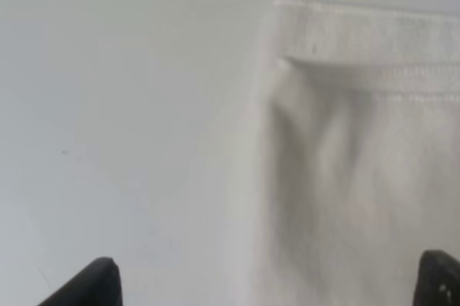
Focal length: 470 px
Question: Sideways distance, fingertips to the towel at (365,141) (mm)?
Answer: 68mm to the right, approximately.

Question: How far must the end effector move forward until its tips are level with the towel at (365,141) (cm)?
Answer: 16.6cm along the approach axis.

